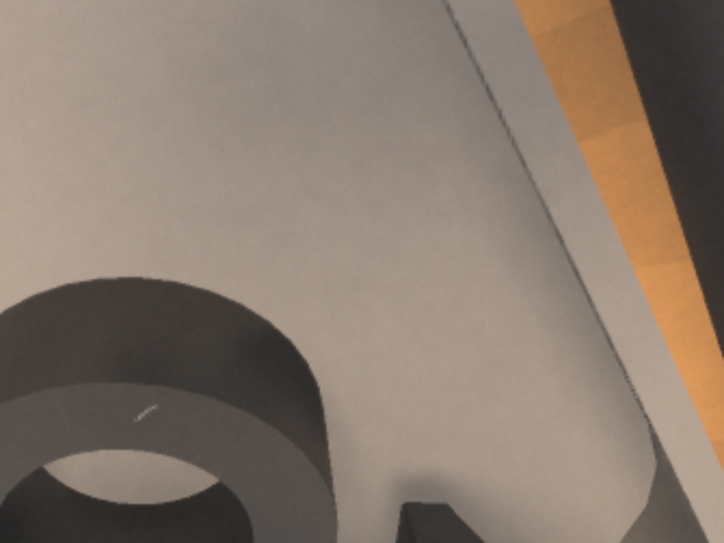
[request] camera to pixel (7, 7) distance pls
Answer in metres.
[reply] 0.097
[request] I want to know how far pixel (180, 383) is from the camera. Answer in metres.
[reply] 0.107
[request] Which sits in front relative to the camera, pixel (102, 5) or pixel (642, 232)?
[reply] pixel (102, 5)
